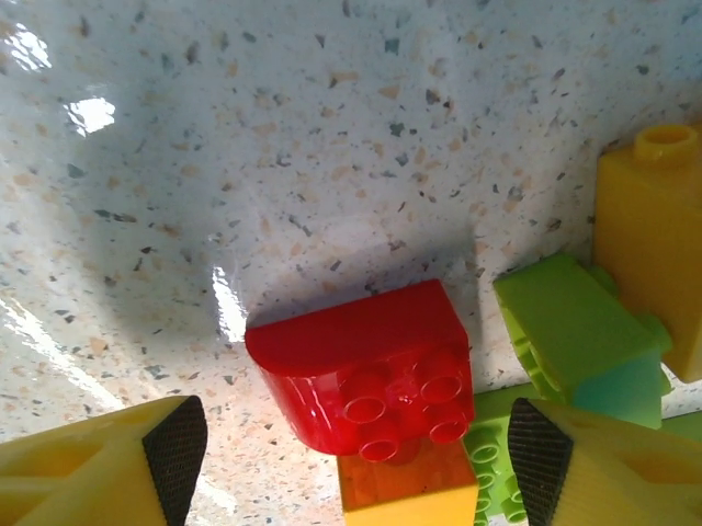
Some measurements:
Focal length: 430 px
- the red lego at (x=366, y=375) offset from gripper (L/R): 0.002 m right
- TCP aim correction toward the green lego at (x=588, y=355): 0.046 m right, 0.018 m up
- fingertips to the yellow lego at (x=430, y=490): 0.025 m
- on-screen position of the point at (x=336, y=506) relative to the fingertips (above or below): below
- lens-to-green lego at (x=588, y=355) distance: 0.085 m
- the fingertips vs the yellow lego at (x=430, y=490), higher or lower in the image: higher
